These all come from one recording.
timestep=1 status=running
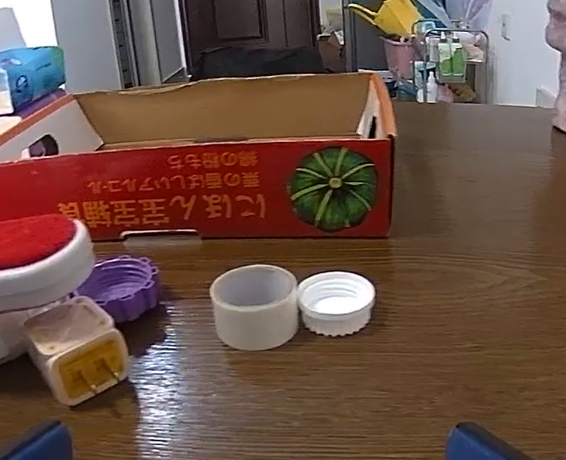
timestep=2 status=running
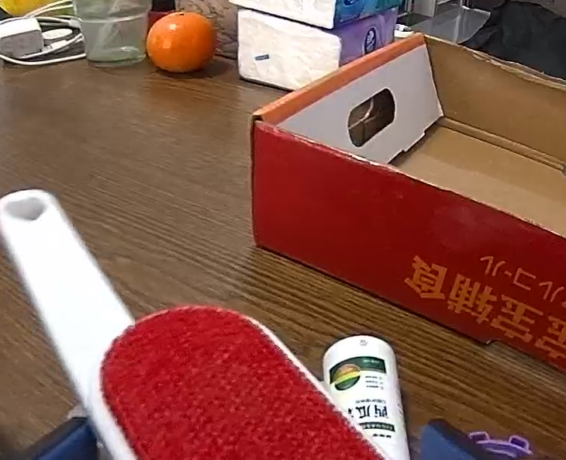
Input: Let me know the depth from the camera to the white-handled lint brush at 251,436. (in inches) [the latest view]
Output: 4.5 inches
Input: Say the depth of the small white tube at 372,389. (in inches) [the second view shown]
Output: 7.7 inches
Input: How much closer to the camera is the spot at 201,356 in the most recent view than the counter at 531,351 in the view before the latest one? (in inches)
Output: 5.5 inches
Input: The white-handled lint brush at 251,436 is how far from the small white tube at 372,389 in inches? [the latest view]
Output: 3.6 inches
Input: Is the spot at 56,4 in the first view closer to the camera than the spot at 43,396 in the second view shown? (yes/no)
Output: no
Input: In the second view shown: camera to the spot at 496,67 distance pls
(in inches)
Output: 15.9 inches
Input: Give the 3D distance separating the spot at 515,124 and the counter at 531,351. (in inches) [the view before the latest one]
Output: 16.9 inches
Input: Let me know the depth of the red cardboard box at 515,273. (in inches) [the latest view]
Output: 8.8 inches
